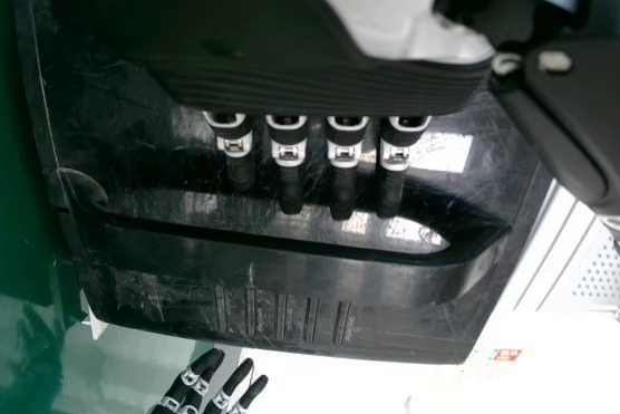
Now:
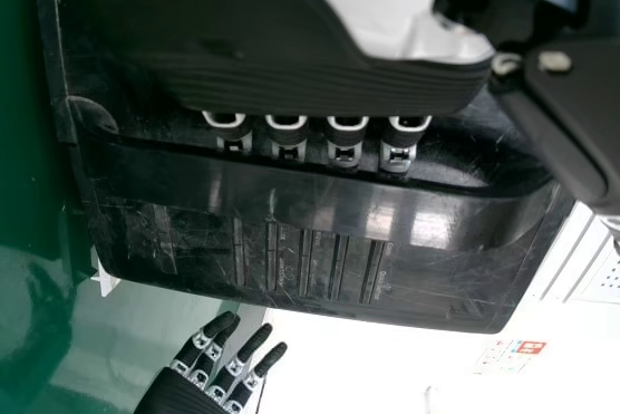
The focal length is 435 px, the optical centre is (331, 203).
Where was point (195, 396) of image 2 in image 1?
out of view
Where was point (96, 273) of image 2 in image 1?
[86, 318]
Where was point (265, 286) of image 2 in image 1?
[246, 331]
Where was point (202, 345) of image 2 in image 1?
[190, 381]
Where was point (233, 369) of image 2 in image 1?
[220, 403]
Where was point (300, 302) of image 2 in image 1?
[278, 344]
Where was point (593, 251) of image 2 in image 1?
[563, 262]
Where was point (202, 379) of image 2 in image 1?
out of view
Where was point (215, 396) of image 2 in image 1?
out of view
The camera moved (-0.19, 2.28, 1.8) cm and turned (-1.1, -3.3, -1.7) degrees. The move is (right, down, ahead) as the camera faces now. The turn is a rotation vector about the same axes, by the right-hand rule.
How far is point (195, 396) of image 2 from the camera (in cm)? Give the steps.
Match in image 1: out of view, so can't triangulate
Estimated depth ≈ 24.7 cm
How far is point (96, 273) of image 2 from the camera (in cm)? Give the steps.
Match in image 1: (86, 318)
Lens distortion: too large to triangulate
Estimated depth ≈ 28.7 cm
